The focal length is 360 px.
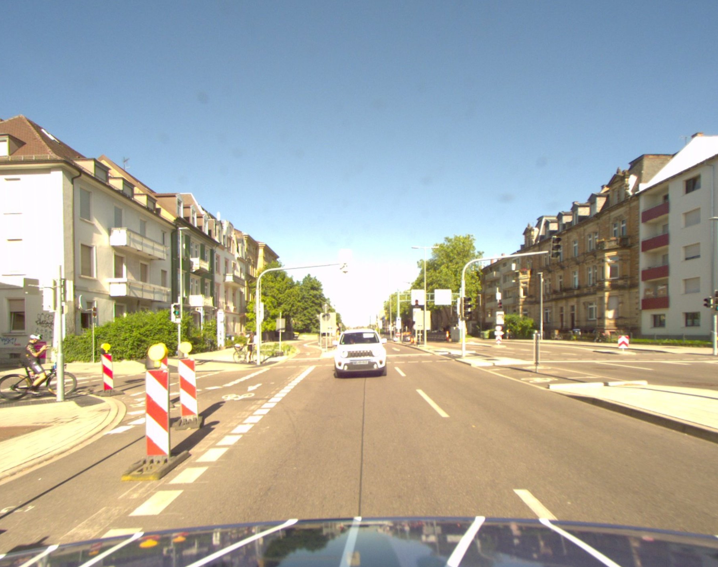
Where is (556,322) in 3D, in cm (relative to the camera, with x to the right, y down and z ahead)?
(2671, 542, 4913)

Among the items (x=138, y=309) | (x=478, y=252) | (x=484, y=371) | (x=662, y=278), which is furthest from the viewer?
(x=478, y=252)

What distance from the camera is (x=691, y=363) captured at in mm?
16413

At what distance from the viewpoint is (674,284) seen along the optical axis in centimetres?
3163

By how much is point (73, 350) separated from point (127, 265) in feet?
28.0

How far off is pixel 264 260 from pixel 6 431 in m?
57.6

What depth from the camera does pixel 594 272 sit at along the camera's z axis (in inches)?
1677

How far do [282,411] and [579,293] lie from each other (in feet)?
154

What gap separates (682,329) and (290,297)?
45.7m

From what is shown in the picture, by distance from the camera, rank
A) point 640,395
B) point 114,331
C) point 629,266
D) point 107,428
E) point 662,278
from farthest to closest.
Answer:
point 629,266
point 662,278
point 114,331
point 640,395
point 107,428

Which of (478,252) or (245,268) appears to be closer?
(245,268)

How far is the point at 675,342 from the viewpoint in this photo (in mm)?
27795

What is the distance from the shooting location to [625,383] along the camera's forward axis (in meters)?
10.1

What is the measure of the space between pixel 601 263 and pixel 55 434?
4500 cm

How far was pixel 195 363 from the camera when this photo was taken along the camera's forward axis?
66.9ft

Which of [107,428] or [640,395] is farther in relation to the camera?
[640,395]

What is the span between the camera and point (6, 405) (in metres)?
8.98

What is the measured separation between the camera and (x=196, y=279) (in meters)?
38.9

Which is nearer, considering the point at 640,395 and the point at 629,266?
the point at 640,395

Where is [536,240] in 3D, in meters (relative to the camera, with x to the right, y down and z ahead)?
(26.89, -6.18, 56.62)

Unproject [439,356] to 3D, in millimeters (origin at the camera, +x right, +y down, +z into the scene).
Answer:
(4855, 4433, 21484)

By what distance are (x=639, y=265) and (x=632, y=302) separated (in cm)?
360

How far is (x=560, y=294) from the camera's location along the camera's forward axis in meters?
48.7
